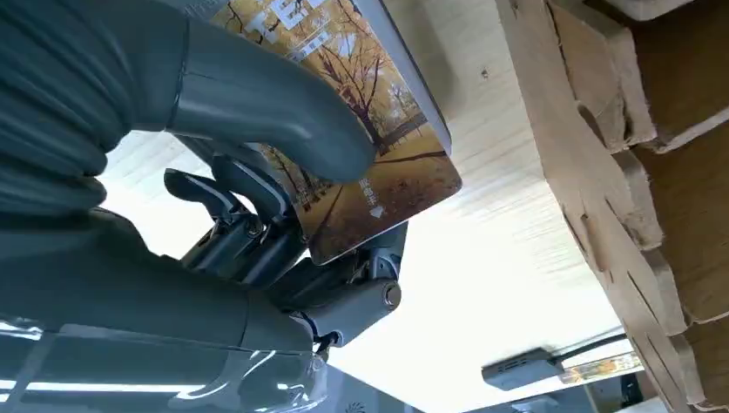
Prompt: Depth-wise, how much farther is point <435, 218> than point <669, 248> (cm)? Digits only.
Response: 14.4

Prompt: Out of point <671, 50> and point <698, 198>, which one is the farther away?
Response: point <698, 198>

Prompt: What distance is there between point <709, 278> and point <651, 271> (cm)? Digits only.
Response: 2.1

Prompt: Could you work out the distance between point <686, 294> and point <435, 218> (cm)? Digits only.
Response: 15.4

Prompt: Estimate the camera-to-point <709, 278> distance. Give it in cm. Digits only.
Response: 10.2

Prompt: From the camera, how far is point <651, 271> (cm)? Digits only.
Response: 9.7

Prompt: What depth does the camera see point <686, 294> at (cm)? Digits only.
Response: 10.4

